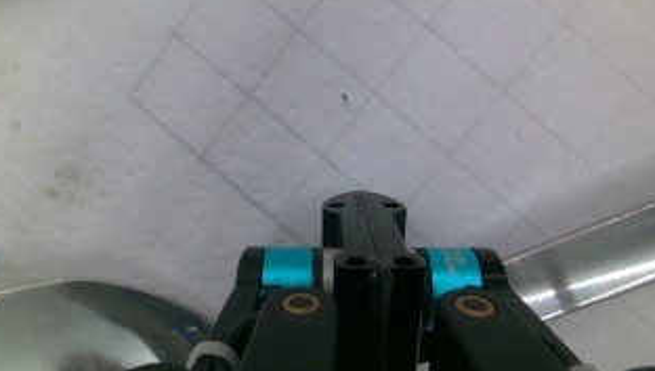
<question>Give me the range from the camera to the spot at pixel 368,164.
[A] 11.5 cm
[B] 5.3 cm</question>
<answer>A</answer>
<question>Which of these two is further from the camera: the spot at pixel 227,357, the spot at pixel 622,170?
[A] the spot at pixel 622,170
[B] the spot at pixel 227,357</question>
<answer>A</answer>
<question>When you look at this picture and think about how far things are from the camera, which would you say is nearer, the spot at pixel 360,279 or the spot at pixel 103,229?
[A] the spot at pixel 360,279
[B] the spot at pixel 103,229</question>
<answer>A</answer>
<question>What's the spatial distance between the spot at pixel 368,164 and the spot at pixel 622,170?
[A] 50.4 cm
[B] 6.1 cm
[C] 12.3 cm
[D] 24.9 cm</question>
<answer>B</answer>
